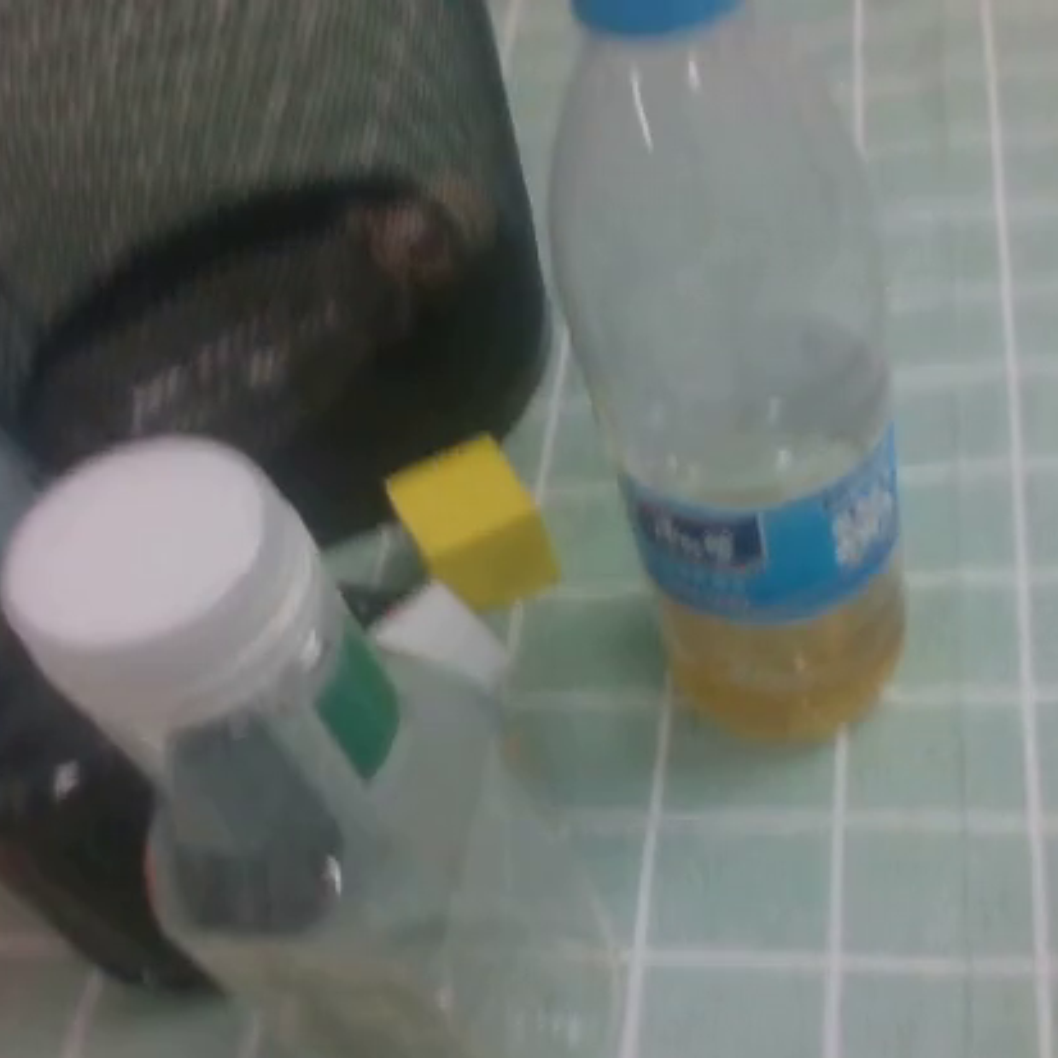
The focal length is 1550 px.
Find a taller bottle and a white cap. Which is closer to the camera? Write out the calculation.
Taller bottle: pixel (716, 242), depth ≈ 23.2 cm
White cap: pixel (157, 639), depth ≈ 17.5 cm
Comparison: 17.5 < 23.2
Closer: white cap
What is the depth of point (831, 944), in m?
0.321
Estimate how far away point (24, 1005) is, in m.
0.348
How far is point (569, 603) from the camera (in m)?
0.374
